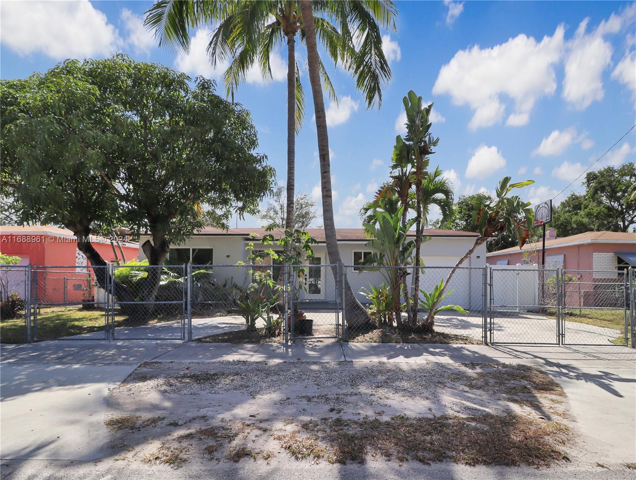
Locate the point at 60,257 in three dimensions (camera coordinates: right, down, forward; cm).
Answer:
(-1228, 85, 1872)

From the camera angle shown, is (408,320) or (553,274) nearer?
(408,320)

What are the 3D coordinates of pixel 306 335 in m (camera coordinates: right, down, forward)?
(-0.28, 2.35, 9.64)

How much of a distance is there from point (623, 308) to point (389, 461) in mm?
8773

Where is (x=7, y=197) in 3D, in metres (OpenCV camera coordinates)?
(-9.23, -1.25, 11.68)

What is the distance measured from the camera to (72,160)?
9.07 m

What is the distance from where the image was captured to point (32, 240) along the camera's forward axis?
17.5 metres

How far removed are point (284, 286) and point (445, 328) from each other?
5740 mm

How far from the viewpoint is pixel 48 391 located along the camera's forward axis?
5.80 metres

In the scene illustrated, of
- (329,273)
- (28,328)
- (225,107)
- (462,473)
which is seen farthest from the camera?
(329,273)

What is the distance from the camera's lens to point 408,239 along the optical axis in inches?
693

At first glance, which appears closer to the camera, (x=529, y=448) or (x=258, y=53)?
(x=529, y=448)

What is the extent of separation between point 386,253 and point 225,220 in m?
7.73

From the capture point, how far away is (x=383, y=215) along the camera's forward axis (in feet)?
32.9

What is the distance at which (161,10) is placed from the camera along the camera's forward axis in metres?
11.1

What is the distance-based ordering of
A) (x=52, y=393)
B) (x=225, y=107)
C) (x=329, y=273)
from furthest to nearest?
(x=329, y=273)
(x=225, y=107)
(x=52, y=393)

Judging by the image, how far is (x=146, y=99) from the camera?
1102 cm

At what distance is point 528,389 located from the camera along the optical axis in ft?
19.4

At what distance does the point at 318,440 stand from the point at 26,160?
348 inches

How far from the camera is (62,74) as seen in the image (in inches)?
403

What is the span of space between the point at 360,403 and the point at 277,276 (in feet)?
31.0

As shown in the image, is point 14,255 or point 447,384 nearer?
point 447,384

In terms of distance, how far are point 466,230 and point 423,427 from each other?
36.9 m
